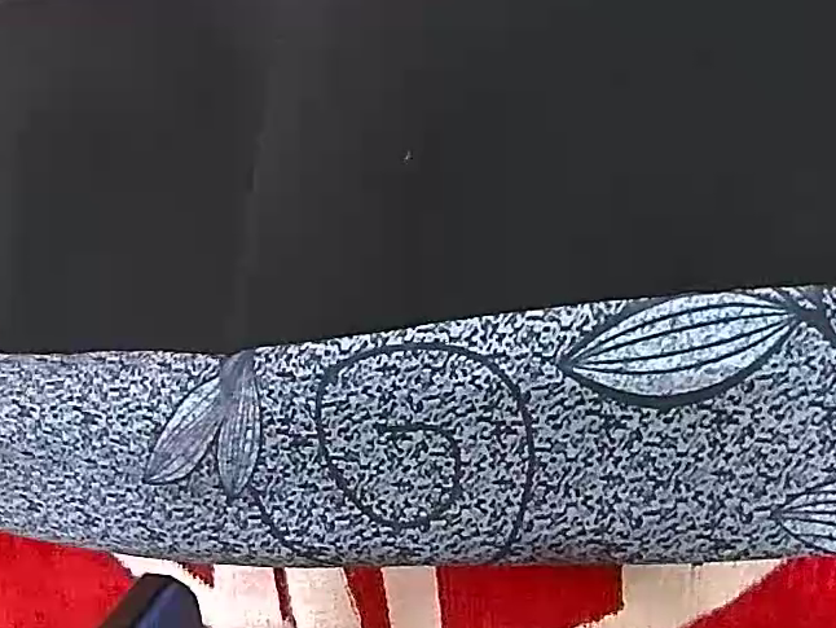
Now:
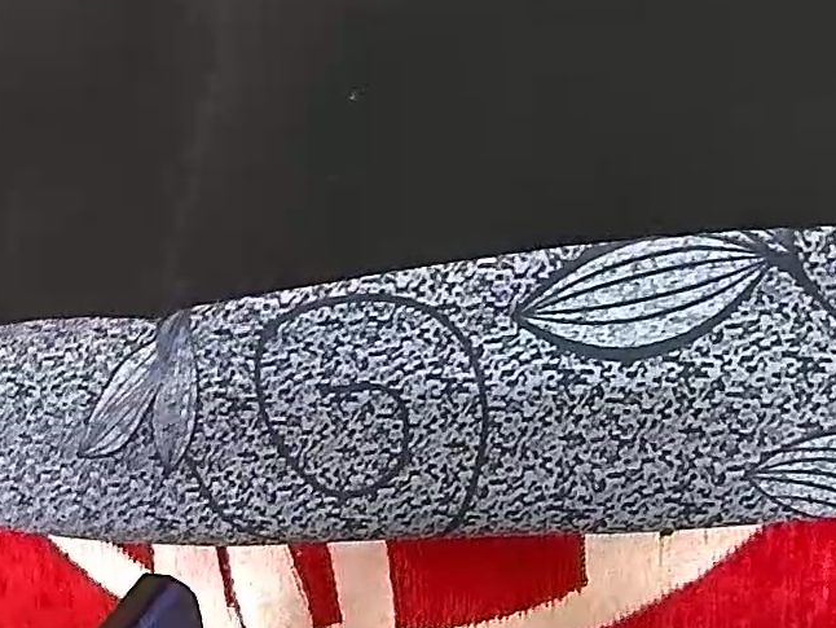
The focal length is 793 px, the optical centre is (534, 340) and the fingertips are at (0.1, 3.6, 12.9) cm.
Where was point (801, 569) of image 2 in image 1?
[822, 599]
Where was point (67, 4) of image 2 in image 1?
[123, 41]
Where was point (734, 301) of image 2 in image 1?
[765, 354]
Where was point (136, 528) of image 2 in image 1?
[199, 550]
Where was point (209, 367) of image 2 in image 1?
[271, 405]
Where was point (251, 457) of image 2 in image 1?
[311, 489]
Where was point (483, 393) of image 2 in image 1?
[530, 435]
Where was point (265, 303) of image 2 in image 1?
[326, 349]
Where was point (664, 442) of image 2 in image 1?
[697, 483]
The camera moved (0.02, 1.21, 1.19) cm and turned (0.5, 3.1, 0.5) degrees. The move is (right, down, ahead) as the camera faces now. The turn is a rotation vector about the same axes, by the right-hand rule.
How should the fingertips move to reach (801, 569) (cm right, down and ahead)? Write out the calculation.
In image 1: (822, 599)
Lens distortion: too large to triangulate
Depth: about 17.6 cm
Right of the camera: about 6.4 cm
Down from the camera: about 5.5 cm
Offset = (right, down, depth) - fingertips = (6.4, 5.5, 17.6) - (0.1, 3.6, 12.9) = (6.3, 1.9, 4.7) cm
Between the fingers? no
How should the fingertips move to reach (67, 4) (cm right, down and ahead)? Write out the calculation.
In image 1: (123, 41)
Lens distortion: too large to triangulate
Depth: about 22.8 cm
Right of the camera: about -16.6 cm
Down from the camera: about -12.0 cm
Offset = (right, down, depth) - fingertips = (-16.6, -12.0, 22.8) - (0.1, 3.6, 12.9) = (-16.7, -15.6, 9.9) cm
Between the fingers? no
